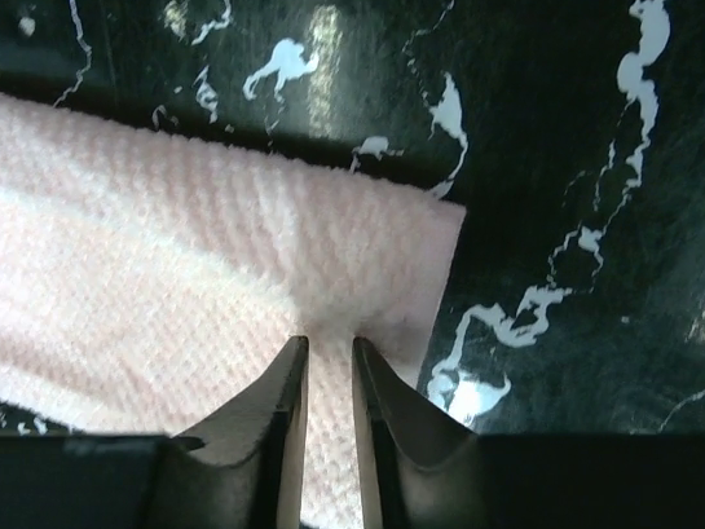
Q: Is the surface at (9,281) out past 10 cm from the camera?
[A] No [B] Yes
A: [B] Yes
